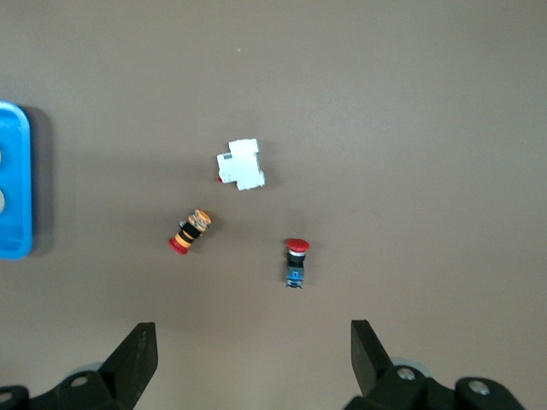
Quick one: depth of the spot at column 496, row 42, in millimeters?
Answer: 510 mm
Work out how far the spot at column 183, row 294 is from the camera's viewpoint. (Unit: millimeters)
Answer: 604 mm
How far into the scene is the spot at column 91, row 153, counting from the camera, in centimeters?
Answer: 55.7 cm
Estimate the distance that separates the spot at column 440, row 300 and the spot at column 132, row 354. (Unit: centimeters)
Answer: 60.0 cm
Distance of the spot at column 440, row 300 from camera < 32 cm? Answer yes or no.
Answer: no
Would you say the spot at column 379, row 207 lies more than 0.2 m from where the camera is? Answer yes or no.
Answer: yes
